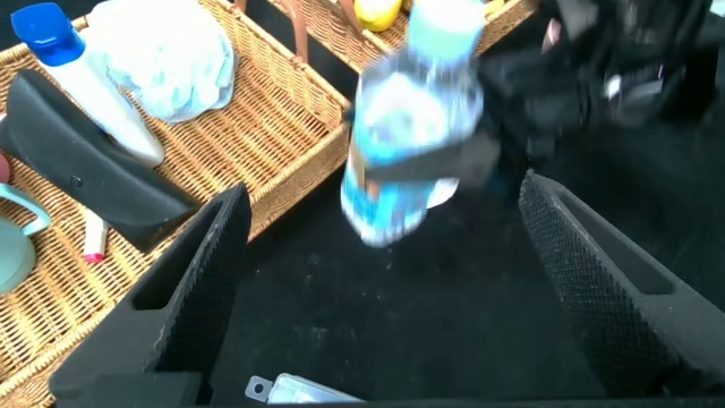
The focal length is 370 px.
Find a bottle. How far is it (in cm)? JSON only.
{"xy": [419, 98], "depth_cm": 18.0}
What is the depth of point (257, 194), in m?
0.31
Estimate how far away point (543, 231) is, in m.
0.11
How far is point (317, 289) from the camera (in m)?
0.35
